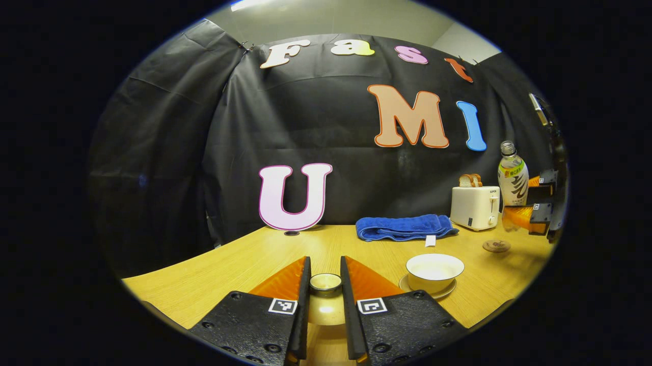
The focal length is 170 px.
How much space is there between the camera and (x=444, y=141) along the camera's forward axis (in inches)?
22.67

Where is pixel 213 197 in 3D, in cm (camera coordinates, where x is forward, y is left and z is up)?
(71.2, 59.7, -7.5)

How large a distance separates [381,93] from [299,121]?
0.397 metres

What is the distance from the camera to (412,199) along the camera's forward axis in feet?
2.071

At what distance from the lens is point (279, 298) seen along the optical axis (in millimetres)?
62

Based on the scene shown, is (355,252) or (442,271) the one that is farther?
(355,252)

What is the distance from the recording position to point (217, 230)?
713 millimetres

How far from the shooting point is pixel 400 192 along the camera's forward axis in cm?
63.8

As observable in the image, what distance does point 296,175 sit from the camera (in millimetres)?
713

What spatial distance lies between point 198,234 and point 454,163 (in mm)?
1349

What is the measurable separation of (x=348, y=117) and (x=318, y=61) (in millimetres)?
455

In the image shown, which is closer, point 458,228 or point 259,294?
point 259,294

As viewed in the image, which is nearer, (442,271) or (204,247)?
(442,271)

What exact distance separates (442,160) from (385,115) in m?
0.343

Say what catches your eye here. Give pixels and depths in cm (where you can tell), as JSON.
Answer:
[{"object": "light wooden table", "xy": [229, 274], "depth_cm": 21.2}, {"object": "folded blue towel", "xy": [402, 227], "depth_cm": 47.5}, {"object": "cream toaster", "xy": [474, 207]}, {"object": "open white ceramic teacup", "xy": [434, 270], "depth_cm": 15.6}, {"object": "pale ceramic teacup lid", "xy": [325, 300]}, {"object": "round cork coaster", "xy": [496, 246]}]

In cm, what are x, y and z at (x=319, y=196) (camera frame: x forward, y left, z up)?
(64.5, 2.8, -5.4)

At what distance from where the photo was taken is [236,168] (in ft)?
2.363

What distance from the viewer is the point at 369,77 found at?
590 millimetres
